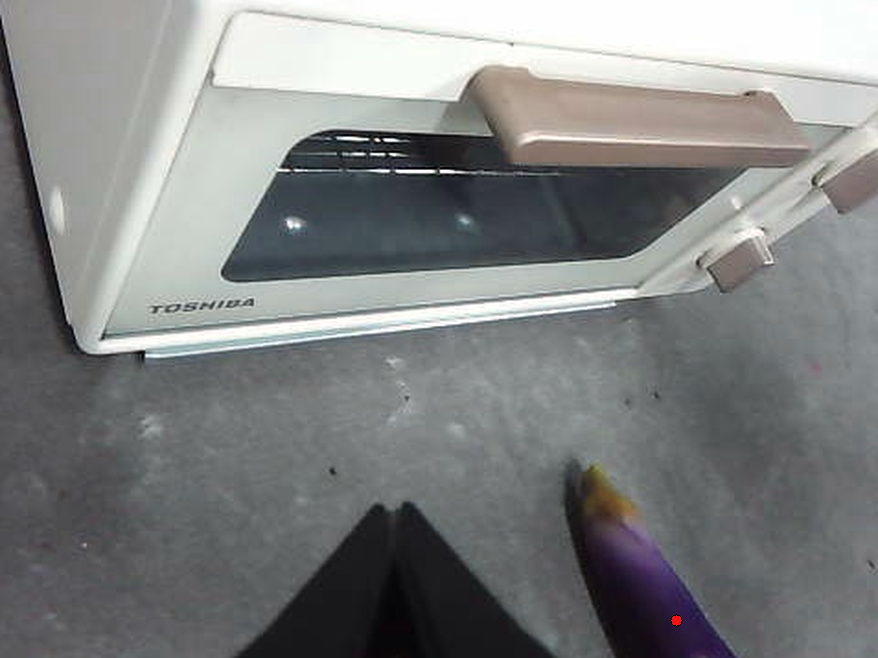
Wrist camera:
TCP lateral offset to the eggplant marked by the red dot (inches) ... right 4.8
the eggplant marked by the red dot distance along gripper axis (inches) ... 7.5
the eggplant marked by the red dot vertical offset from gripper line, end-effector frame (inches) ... down 6.9
